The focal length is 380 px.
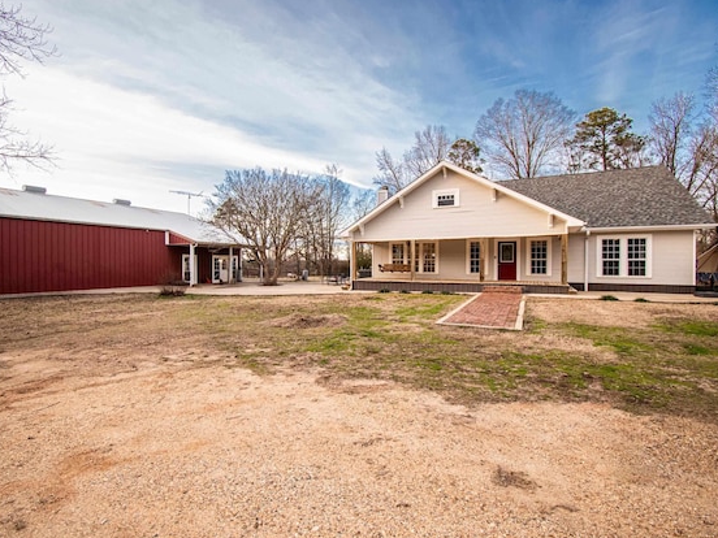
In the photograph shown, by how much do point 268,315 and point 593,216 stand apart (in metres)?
14.3

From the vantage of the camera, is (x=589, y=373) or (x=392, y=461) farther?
(x=589, y=373)

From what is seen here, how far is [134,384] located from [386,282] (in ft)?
46.4

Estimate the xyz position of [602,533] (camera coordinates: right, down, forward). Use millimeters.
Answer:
(1317, 1437, 2147)

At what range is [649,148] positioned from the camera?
27.2 metres

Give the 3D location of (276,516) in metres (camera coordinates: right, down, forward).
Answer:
(-0.49, 1.46, 2.23)

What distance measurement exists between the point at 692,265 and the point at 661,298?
2466 mm

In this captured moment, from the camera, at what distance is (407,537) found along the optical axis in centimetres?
207

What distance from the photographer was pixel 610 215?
16501 mm

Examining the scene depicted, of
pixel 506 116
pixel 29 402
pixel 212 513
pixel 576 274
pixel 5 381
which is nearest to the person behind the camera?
pixel 212 513

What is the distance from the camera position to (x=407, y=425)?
11.6 ft

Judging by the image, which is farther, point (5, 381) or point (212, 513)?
point (5, 381)

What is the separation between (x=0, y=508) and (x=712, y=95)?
18.5 metres

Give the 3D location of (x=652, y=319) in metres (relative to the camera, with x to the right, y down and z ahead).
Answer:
(7.07, 1.21, 9.65)

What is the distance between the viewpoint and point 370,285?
61.1 feet

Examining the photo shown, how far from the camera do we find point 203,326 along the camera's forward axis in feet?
29.1

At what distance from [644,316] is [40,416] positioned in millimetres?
12165

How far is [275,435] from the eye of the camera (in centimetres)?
328

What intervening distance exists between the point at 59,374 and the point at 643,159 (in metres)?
33.6

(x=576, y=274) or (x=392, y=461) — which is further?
(x=576, y=274)

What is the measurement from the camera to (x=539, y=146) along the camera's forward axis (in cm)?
2934

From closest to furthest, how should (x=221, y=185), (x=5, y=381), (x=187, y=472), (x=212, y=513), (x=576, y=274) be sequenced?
(x=212, y=513) → (x=187, y=472) → (x=5, y=381) → (x=576, y=274) → (x=221, y=185)

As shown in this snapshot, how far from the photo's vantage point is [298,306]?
12.7 meters
